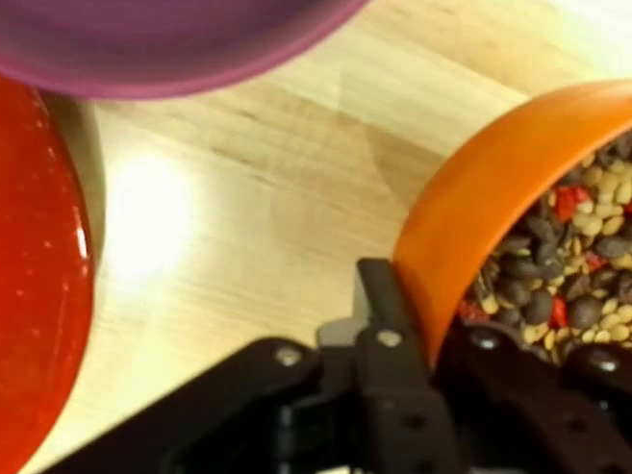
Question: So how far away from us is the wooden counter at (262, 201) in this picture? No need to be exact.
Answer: 9 in

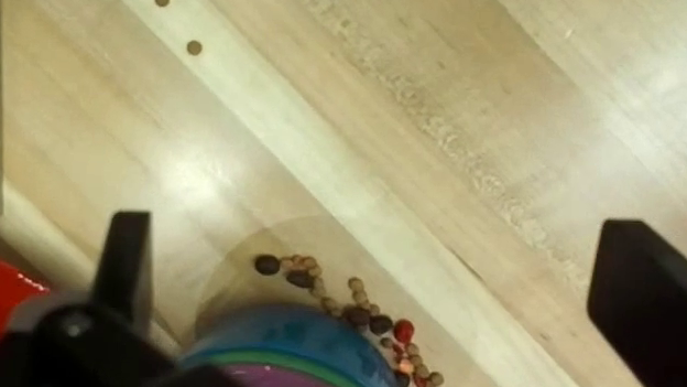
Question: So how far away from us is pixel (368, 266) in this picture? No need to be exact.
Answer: 14 in

